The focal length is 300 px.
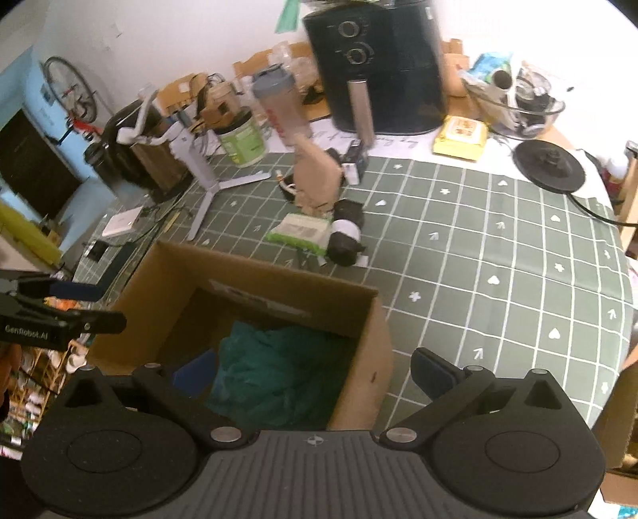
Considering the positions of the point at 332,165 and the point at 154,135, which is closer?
the point at 332,165

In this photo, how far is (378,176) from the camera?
503mm

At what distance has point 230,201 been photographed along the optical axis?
0.590 meters

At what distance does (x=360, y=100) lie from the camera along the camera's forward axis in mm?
451

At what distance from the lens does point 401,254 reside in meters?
0.400

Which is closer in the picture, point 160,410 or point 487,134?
point 160,410

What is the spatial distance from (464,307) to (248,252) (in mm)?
341

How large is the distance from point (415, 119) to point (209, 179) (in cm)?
43.1

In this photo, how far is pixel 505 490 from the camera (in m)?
0.033

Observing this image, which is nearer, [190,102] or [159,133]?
[159,133]

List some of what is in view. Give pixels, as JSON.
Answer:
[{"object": "wall clock", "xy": [68, 86]}]

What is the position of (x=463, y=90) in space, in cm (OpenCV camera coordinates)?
(36.8, -46.4, 56.9)

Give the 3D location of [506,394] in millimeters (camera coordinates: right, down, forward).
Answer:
(58, 35, 72)

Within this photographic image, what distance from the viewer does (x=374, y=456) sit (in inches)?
1.89

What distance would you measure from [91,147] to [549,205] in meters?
1.049

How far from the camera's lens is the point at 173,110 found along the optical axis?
1.268m

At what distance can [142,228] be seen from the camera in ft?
2.151

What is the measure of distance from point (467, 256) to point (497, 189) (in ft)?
0.517
